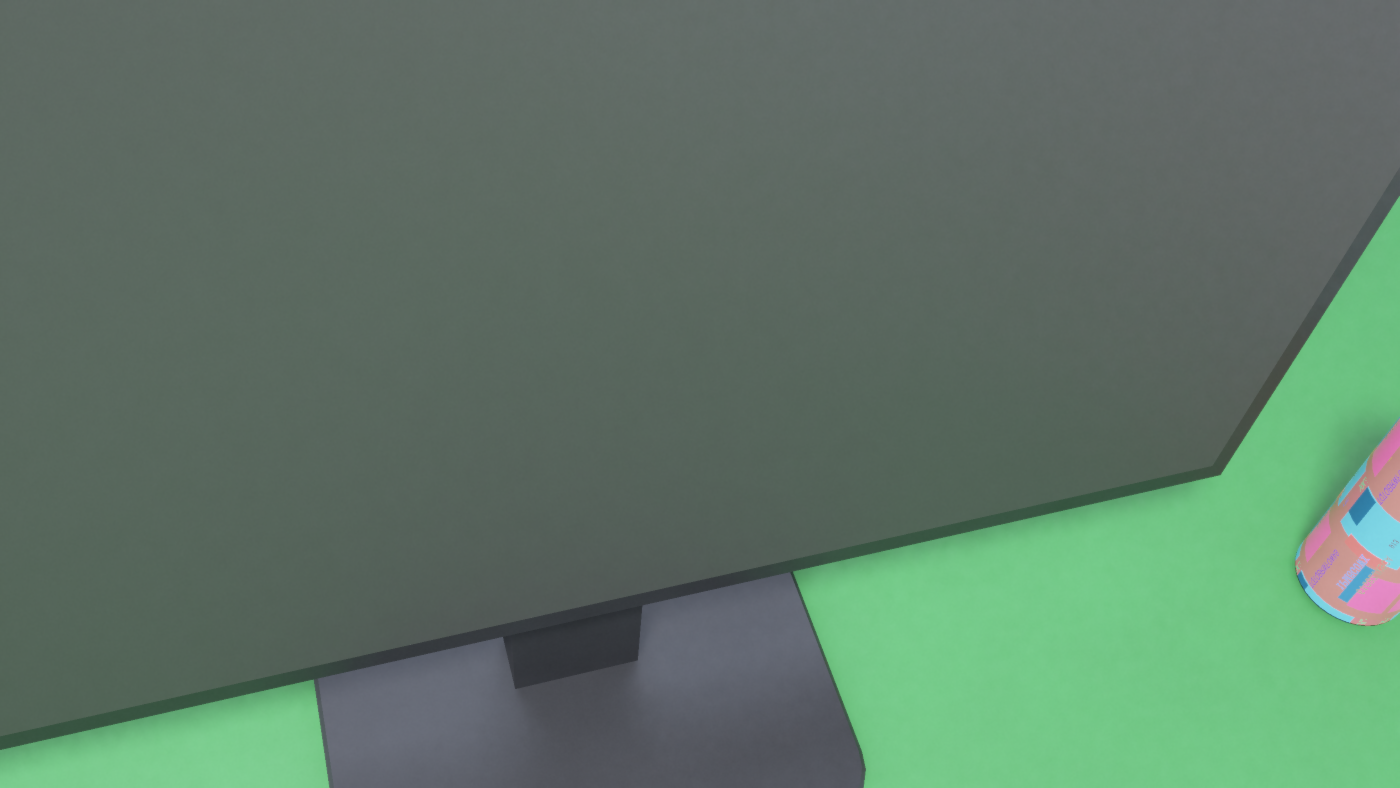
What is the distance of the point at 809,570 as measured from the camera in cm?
66.8

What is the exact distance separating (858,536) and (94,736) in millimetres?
332

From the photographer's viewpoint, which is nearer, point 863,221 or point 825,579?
point 863,221

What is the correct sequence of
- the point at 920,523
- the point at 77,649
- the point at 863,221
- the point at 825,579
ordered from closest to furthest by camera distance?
the point at 863,221 → the point at 77,649 → the point at 920,523 → the point at 825,579

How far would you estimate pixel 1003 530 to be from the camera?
27.18 inches

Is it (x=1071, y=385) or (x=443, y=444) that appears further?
(x=1071, y=385)

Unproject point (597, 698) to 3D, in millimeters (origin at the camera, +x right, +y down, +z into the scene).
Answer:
(-44, 132, 609)

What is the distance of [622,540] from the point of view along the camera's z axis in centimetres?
51.8

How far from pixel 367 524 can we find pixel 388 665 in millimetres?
168

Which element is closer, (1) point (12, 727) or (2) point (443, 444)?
(2) point (443, 444)

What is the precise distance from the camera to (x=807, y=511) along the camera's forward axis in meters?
0.541

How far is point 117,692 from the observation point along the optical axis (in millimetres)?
499

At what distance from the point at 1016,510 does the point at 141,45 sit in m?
0.406

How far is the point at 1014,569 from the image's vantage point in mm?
677

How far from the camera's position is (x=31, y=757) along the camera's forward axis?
58.5 centimetres

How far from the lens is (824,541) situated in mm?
564

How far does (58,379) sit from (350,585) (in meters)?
0.145

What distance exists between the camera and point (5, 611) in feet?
1.452

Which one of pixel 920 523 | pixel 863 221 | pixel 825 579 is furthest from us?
pixel 825 579

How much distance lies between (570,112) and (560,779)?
33.0cm

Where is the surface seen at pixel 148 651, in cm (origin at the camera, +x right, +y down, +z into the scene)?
(-19.0, 8.9, 48.4)

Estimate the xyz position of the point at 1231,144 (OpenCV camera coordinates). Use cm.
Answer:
(16.6, -7.8, 43.8)

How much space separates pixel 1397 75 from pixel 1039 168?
0.393 feet
